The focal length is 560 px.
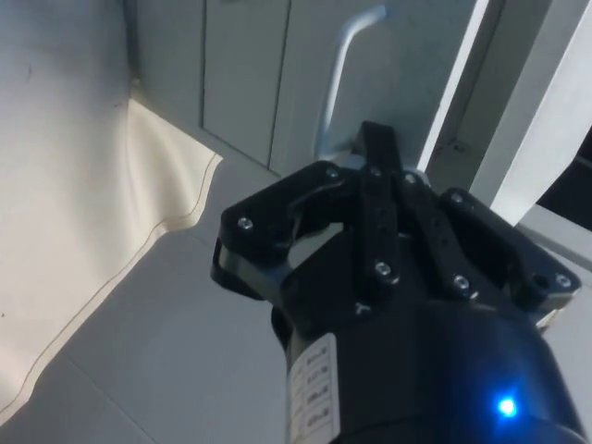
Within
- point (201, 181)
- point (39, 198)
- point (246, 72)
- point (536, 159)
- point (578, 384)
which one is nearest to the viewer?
point (536, 159)

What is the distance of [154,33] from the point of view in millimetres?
465

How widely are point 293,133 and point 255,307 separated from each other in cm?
92.2

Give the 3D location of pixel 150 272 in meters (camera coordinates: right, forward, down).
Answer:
(-0.363, 1.386, 0.100)

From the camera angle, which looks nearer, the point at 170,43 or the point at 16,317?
the point at 170,43

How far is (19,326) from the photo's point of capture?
0.575 metres

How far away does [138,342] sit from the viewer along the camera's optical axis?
1320 mm

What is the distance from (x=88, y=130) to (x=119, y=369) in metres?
0.923

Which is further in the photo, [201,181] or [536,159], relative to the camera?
[201,181]

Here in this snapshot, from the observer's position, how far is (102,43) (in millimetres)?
465

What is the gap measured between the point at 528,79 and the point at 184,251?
1.176 m

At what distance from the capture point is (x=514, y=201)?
393 millimetres

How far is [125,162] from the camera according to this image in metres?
0.549

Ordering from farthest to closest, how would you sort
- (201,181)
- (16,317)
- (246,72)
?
(201,181)
(16,317)
(246,72)

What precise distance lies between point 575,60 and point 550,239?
144.8 cm

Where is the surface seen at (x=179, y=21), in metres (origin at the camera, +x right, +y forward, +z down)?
(-0.092, 0.440, -0.163)

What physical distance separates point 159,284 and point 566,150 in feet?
3.508

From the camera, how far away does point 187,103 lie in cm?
48.1

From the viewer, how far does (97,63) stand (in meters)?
0.472

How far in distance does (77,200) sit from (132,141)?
7.7cm

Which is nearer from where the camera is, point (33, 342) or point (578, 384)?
point (33, 342)

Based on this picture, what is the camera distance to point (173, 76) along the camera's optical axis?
476mm

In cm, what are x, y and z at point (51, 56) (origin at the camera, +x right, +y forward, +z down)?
(-19.2, 44.2, -13.7)
